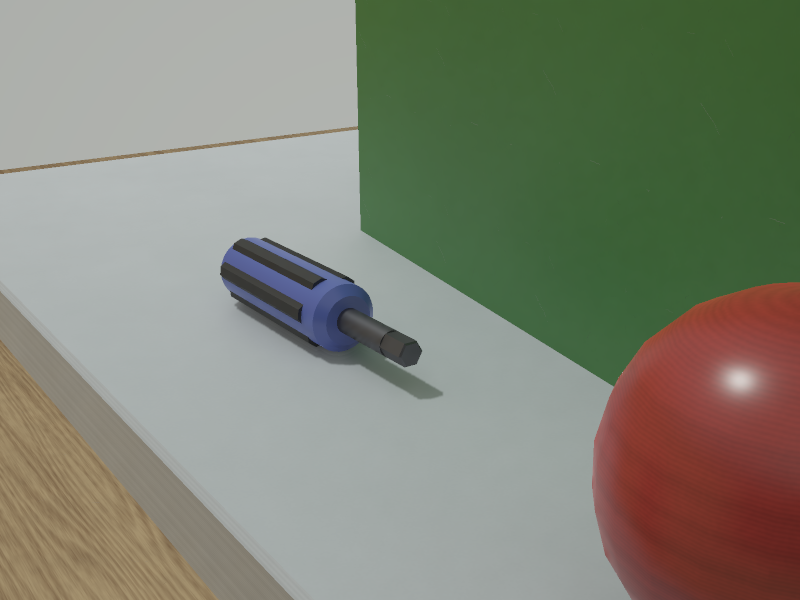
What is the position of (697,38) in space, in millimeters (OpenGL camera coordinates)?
(70, 62, -252)

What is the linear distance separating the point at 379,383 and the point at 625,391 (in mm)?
141

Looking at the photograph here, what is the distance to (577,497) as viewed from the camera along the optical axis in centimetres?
24.7

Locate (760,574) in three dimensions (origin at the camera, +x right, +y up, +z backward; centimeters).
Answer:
(5.1, -3.9, -15.0)

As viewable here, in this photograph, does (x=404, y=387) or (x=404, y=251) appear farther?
(x=404, y=251)

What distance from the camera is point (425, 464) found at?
0.263 m

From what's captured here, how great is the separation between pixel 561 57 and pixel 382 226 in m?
0.153

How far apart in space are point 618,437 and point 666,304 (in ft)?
0.372

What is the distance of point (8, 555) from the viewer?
66.93 inches

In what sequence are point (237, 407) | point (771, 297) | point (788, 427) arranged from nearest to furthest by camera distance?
point (788, 427) → point (771, 297) → point (237, 407)

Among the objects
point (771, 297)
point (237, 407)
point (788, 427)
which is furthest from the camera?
point (237, 407)

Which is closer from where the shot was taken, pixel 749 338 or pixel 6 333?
pixel 749 338

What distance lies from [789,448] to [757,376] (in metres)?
0.012

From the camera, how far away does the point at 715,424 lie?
15.5cm

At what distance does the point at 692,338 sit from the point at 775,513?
3.2 centimetres

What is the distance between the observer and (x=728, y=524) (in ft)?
0.498

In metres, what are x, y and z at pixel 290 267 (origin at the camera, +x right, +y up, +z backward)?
(-0.035, 0.010, -0.340)

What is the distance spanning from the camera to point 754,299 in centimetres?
17.3

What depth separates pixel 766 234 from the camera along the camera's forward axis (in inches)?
9.49

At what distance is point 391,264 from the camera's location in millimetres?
419

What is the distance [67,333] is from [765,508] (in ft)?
0.848

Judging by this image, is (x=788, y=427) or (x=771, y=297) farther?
(x=771, y=297)

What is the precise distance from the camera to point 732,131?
0.807ft
